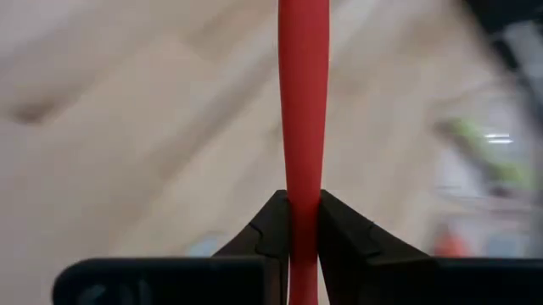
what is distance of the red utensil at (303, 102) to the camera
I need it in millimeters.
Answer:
Around 79 millimeters
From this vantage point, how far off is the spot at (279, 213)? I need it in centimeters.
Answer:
Around 8.1 centimeters
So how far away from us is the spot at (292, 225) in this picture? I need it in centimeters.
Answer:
Around 8.5 centimeters
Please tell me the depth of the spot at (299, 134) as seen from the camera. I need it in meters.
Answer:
Around 0.081 meters
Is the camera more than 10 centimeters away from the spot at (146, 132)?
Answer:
Yes
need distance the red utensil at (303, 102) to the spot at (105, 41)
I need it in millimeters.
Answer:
Around 204 millimeters
